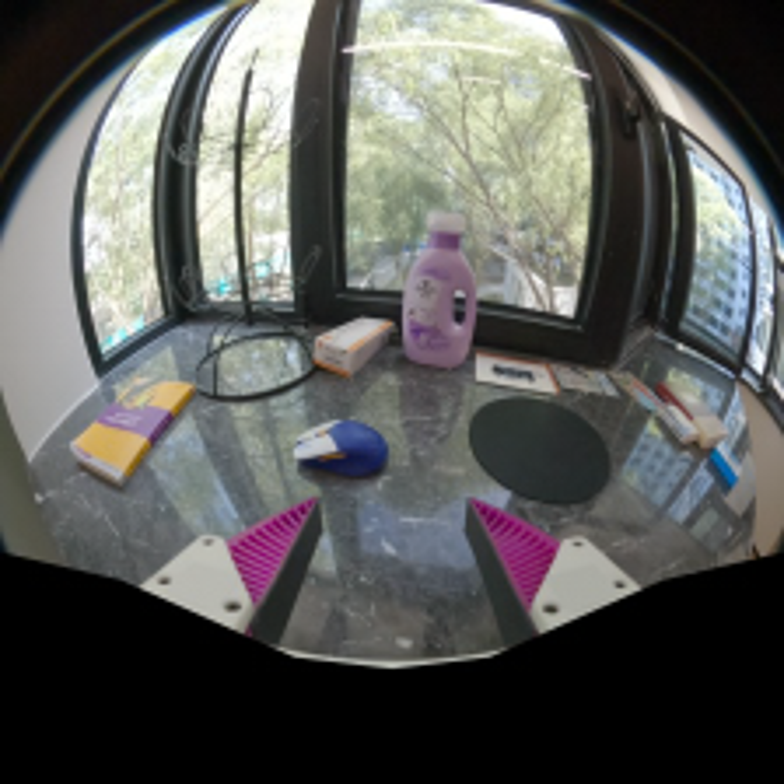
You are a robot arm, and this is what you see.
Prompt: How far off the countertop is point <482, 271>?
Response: 16.0 cm.

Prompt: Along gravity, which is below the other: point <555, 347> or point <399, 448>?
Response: Point <399, 448>.

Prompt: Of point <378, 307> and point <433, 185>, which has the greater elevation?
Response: Point <433, 185>.

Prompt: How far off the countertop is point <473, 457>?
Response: 0.0 cm.

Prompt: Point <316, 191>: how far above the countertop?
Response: 32.0 cm.

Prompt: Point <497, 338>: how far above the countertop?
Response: 3.0 cm.

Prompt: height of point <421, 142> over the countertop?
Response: 43.6 cm.

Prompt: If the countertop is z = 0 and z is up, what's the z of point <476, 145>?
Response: 44.0 cm.

